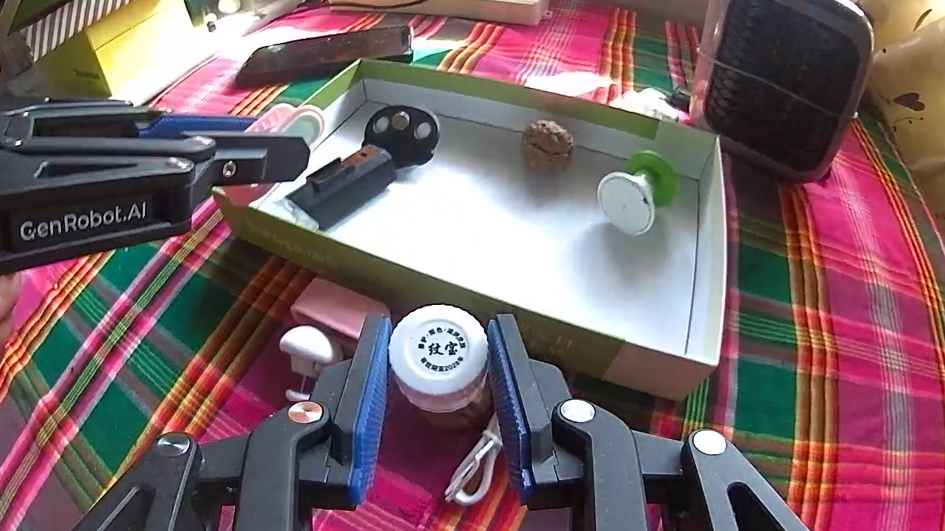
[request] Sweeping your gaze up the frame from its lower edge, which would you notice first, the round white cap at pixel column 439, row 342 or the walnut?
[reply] the round white cap
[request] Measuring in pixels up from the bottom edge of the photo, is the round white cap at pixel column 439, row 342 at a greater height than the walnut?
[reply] no
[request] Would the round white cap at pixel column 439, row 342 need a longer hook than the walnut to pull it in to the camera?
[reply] no
